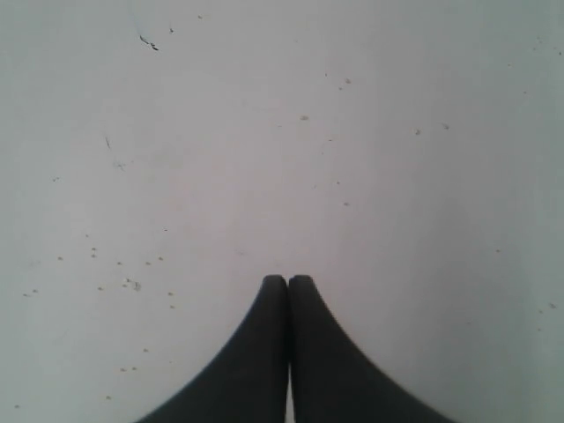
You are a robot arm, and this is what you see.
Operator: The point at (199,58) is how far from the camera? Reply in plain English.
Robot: 10.9 inches, roughly.
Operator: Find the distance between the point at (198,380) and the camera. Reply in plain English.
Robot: Around 2.8 inches.
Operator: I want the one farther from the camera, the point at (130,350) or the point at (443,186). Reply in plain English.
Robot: That's the point at (443,186).
